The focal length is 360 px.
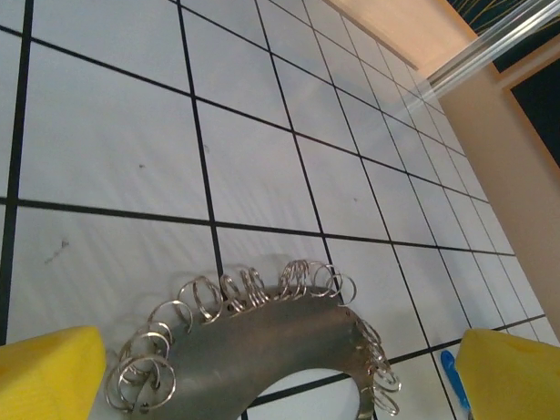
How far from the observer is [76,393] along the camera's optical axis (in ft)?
0.267

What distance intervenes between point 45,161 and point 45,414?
5.21 inches

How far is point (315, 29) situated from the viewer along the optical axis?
47.3 cm

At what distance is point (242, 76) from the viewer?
311mm

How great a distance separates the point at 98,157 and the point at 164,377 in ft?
0.377

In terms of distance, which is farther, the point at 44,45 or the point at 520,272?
the point at 520,272

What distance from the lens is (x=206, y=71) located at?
0.920 ft

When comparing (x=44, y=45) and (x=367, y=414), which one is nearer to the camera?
(x=44, y=45)

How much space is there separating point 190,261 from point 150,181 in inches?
2.00

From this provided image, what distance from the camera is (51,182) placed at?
0.165 m

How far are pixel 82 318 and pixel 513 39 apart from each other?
2.882 feet

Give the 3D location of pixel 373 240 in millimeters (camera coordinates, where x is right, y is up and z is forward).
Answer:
(86, -28, 329)

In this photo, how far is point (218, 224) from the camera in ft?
0.720

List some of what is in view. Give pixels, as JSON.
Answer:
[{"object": "keys", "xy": [452, 373]}, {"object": "keyring", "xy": [260, 343]}]

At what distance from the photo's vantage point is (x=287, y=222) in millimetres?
262

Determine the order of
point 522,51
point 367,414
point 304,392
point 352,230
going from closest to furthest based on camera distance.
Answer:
point 304,392
point 367,414
point 352,230
point 522,51

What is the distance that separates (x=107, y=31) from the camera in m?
0.232

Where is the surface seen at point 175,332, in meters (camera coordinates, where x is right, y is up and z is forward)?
(-0.050, -0.059, 0.170)
